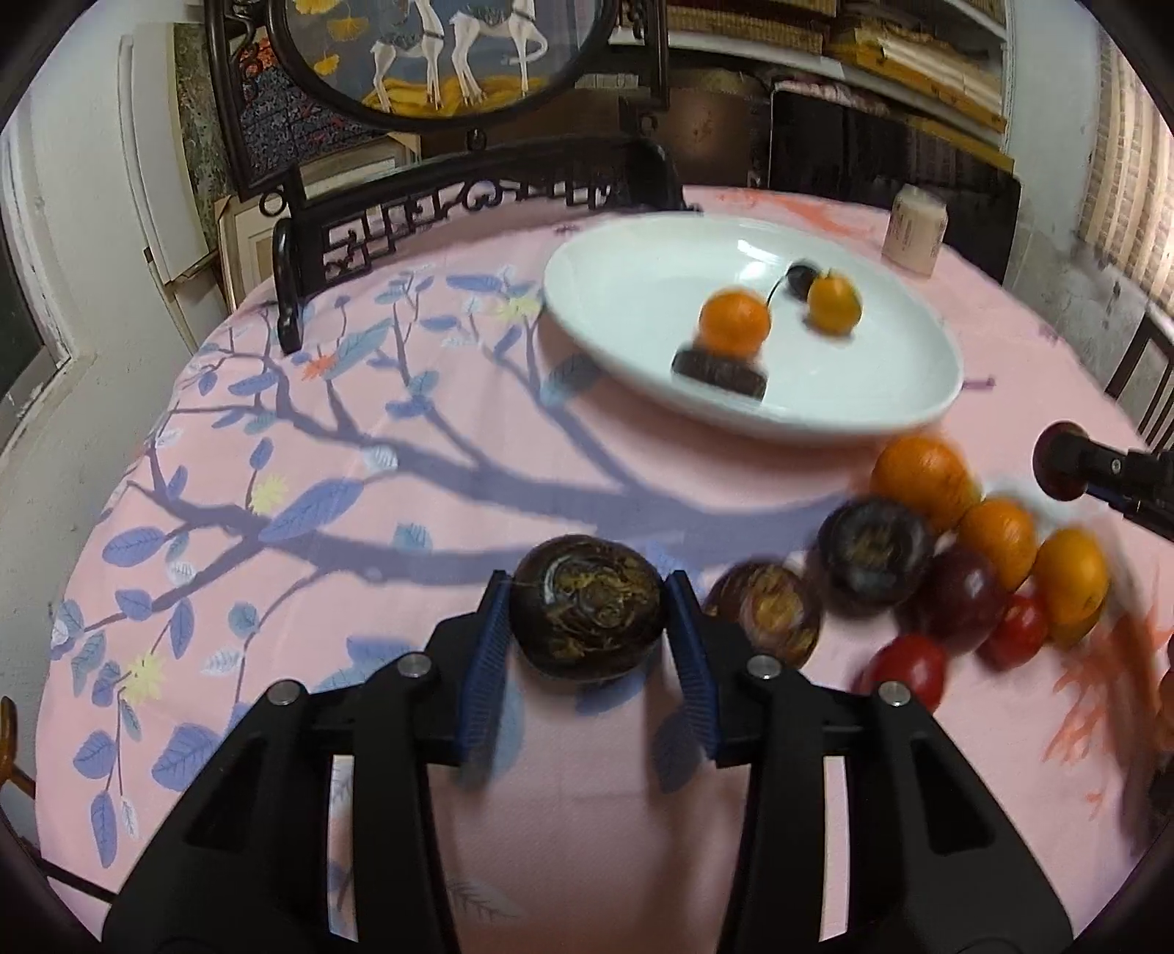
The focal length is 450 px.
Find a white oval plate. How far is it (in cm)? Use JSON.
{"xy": [630, 293], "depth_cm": 27.5}
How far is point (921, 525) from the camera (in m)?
0.122
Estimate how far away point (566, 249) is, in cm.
26.1
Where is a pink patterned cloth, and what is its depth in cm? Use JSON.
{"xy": [366, 456], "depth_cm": 19.7}
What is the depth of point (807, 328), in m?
0.254
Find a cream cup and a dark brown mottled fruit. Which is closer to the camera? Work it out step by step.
Cream cup: pixel (914, 229), depth ~ 32.4 cm
Dark brown mottled fruit: pixel (587, 613), depth ~ 10.4 cm
Comparison: 10.4 < 32.4
Closer to the camera: dark brown mottled fruit
